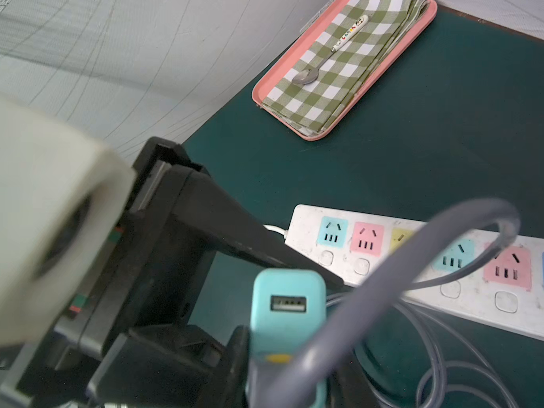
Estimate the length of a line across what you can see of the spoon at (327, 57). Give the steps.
Actual span ~ 17.5 cm
Edges: (297, 85), (367, 21)
Span in pixels = sqrt((367 - 297)**2 + (85 - 21)**2) = 95 px
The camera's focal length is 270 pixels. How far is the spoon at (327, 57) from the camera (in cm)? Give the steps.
Depth = focal length * actual span / span in pixels = 270 * 17.5 / 95 = 49.7 cm
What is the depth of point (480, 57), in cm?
39.0
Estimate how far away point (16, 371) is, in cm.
8.5
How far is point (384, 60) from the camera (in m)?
0.45
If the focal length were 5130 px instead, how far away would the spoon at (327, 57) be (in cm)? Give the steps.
Depth = focal length * actual span / span in pixels = 5130 * 17.5 / 95 = 945.0 cm
